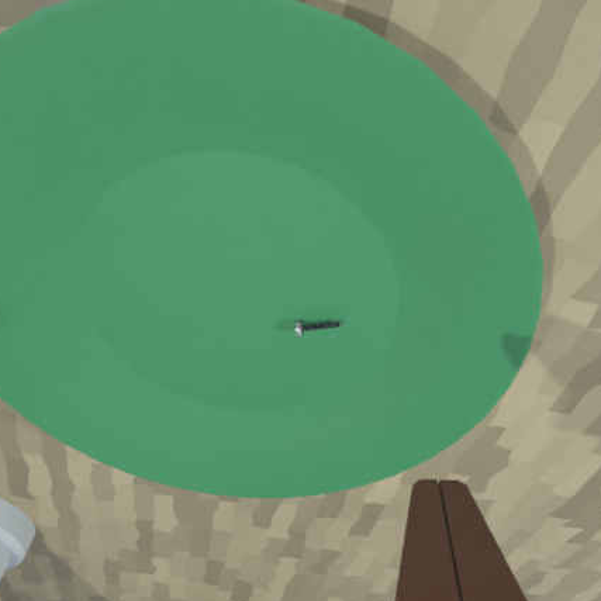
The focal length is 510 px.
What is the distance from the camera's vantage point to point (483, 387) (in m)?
0.224

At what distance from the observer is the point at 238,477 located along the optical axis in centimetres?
28.2

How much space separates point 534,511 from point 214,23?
331mm

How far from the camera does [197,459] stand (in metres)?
0.279

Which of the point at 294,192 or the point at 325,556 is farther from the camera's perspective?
the point at 325,556

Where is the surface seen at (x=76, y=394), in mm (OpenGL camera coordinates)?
(-111, -47, -255)

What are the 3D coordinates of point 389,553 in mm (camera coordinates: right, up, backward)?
(67, -190, -368)

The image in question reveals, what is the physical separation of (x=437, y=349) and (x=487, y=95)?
10.7cm

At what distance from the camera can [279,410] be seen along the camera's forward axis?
0.269m

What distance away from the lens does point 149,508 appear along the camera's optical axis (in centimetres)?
34.7

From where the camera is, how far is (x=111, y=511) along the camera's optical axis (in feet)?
1.155

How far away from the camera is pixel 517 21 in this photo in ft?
0.518

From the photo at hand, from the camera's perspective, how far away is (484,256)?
18.8 centimetres

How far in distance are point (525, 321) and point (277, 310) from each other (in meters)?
0.104

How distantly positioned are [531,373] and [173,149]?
0.635ft
